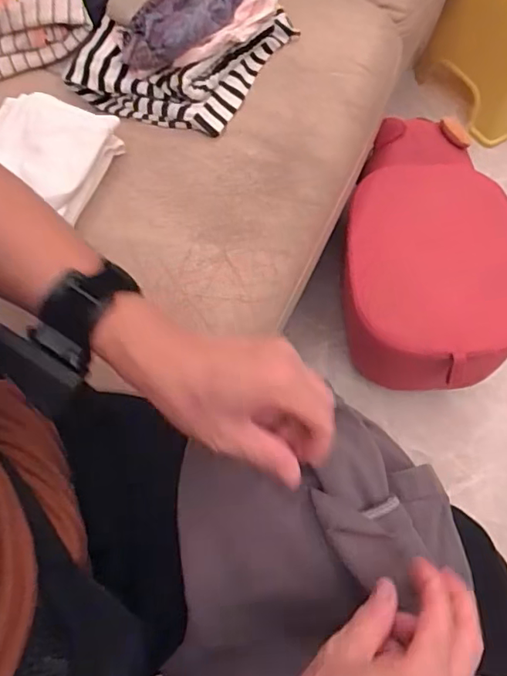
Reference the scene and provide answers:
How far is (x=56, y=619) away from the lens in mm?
331

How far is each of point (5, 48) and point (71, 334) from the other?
442 mm

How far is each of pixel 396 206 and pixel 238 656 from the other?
553mm

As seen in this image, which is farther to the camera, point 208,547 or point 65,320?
point 208,547

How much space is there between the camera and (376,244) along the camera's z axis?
0.687 meters

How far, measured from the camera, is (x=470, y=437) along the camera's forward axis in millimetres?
817

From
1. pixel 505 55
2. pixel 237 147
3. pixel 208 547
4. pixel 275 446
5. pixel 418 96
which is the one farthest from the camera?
pixel 418 96

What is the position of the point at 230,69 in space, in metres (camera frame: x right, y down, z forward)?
(-0.025, -0.304, 0.575)

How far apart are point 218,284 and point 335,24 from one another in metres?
0.401

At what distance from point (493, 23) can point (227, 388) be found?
3.136ft

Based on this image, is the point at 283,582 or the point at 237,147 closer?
the point at 283,582

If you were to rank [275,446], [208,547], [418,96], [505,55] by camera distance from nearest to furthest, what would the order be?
[275,446]
[208,547]
[505,55]
[418,96]

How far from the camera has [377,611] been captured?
0.316 metres

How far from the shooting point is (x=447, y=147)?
74.3 cm

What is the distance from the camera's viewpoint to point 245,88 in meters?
0.573

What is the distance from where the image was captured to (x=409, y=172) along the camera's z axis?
734 mm

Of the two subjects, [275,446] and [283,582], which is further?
[283,582]

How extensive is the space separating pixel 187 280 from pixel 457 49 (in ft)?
2.771

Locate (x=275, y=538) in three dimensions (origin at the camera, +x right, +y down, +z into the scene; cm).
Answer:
(1.7, 13.6, 37.4)

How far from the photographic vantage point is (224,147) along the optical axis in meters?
0.554

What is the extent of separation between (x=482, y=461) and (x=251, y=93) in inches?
24.72

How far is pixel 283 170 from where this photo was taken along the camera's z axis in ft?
1.806

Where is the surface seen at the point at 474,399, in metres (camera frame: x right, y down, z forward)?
(0.360, 0.097, 0.834)
